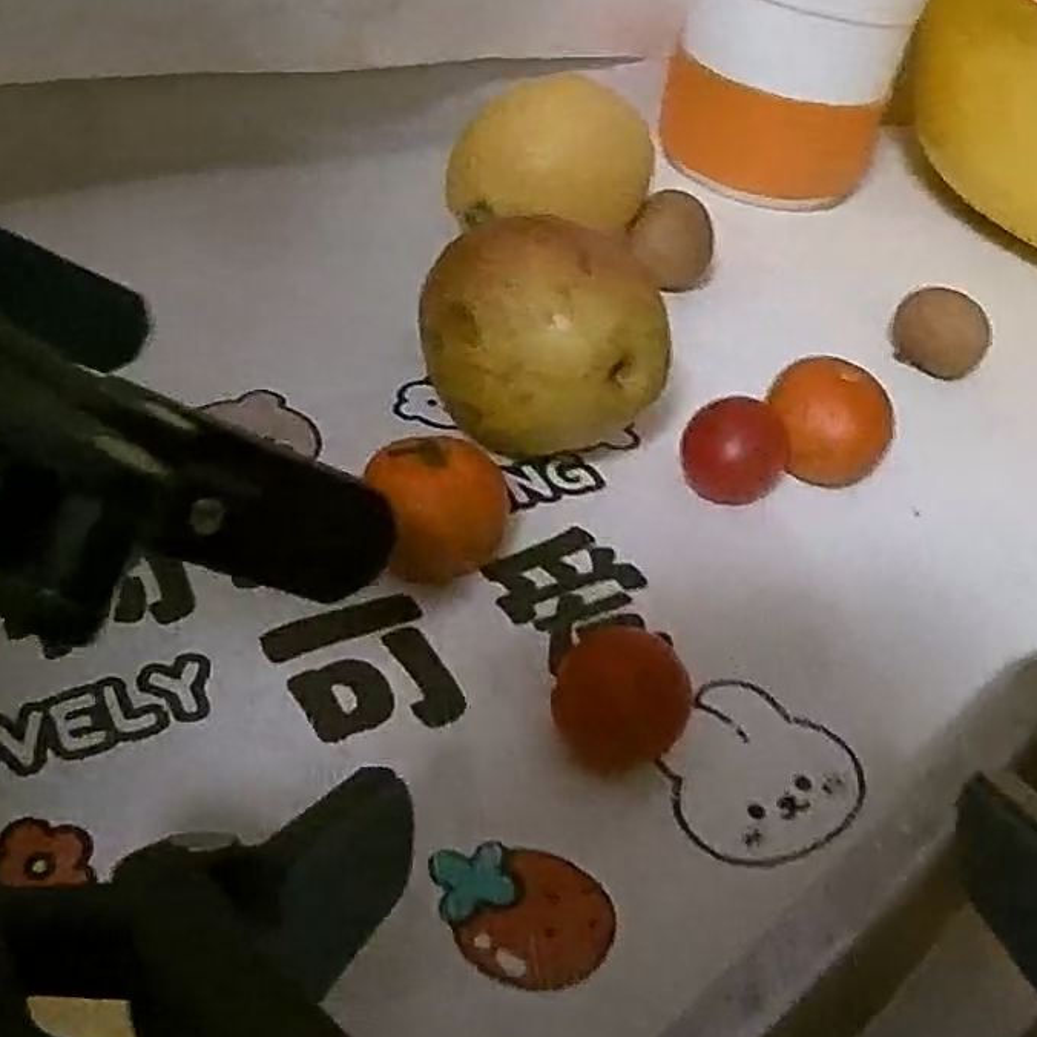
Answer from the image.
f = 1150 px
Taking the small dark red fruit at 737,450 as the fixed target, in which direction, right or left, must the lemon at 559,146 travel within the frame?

right

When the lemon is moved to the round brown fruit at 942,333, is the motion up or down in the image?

down

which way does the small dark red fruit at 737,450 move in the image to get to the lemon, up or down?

up

